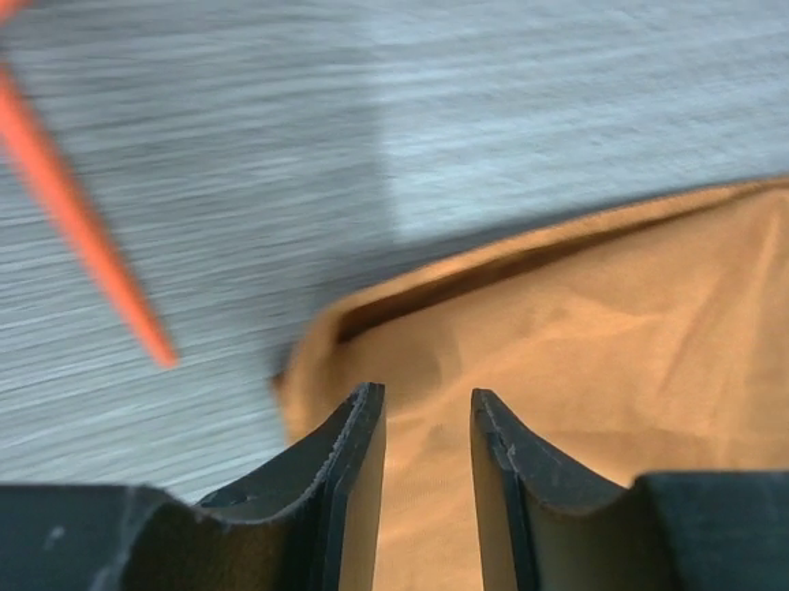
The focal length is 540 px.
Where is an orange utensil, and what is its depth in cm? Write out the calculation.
Location: (44, 171)
Edges: (60, 231), (93, 211)
Size in pixels = √((93 - 60)² + (231 - 211)²) = 39 px
Actual size ≈ 1.0 cm
Distance from the camera = focal length · actual size / size in pixels = 540 · 1.0 / 39 = 13.8 cm
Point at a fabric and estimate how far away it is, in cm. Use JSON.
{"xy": [657, 333], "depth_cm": 22.6}
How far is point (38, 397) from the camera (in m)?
0.16
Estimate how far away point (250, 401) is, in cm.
18.0
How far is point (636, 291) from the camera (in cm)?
21.5
